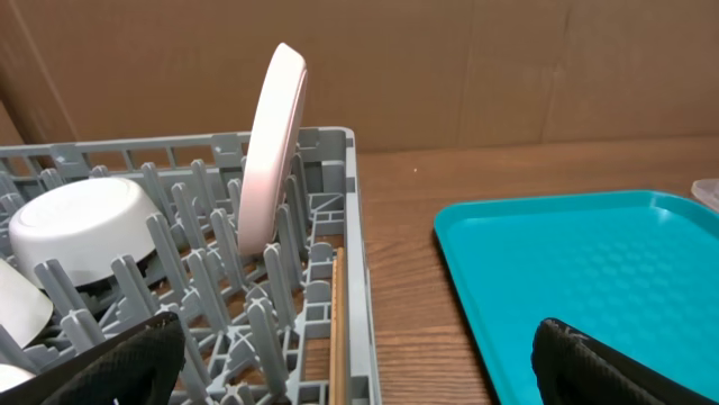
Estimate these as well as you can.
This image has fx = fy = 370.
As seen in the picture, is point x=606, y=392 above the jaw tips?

No

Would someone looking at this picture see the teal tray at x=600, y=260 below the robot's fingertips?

No

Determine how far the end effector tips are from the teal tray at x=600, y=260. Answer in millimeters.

Around 349 mm

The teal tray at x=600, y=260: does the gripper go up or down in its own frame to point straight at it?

Down

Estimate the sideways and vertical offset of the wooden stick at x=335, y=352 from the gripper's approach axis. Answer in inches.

0.7 in left, 5.0 in down

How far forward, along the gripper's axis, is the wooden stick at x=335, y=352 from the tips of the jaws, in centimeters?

Around 10.7 cm

